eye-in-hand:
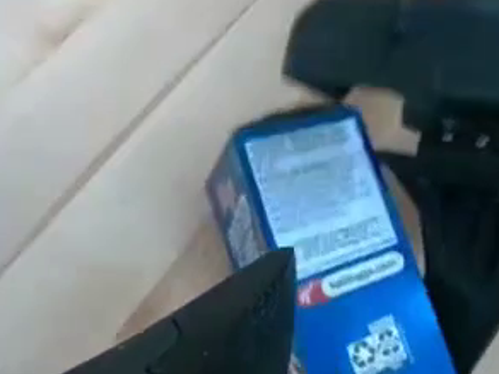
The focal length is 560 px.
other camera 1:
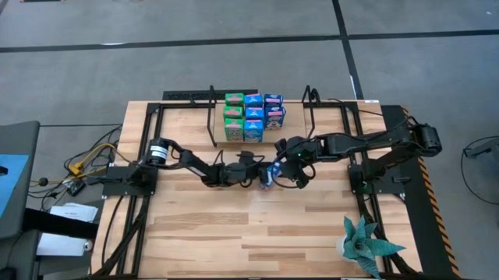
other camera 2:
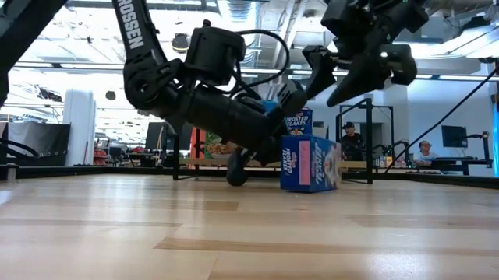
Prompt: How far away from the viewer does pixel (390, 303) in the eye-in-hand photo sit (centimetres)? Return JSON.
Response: {"result_cm": 15.3}

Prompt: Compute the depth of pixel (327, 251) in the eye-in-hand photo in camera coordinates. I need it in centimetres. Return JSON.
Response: {"result_cm": 15.4}

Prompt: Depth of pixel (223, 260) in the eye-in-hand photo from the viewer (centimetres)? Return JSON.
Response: {"result_cm": 22.9}

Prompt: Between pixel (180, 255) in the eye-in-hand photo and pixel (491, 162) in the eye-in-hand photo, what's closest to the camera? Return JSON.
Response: {"result": "pixel (491, 162) in the eye-in-hand photo"}

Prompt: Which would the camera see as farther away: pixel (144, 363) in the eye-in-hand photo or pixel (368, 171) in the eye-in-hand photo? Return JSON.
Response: {"result": "pixel (368, 171) in the eye-in-hand photo"}

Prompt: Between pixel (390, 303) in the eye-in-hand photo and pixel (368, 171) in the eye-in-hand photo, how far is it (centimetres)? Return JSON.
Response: {"result_cm": 3.9}

